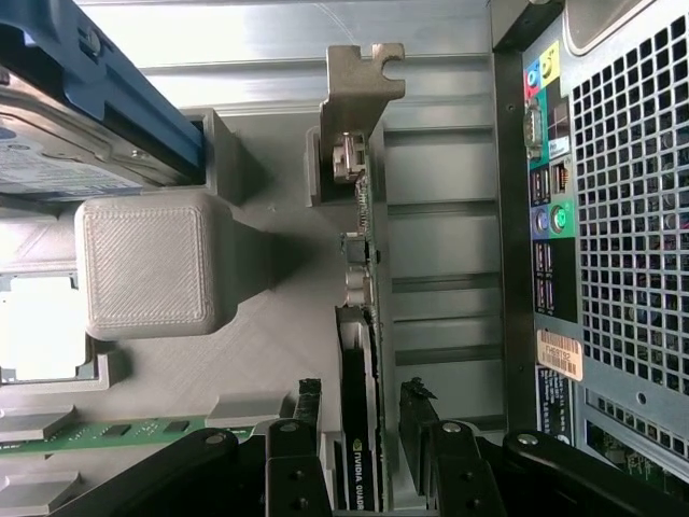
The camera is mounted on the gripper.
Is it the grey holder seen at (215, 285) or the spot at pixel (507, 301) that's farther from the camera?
spot at pixel (507, 301)
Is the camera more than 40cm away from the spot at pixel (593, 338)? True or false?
False
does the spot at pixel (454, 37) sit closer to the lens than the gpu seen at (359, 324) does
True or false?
False
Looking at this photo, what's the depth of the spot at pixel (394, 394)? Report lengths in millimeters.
227
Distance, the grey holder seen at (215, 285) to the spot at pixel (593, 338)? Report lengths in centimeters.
15
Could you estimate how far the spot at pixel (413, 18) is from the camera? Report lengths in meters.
0.23
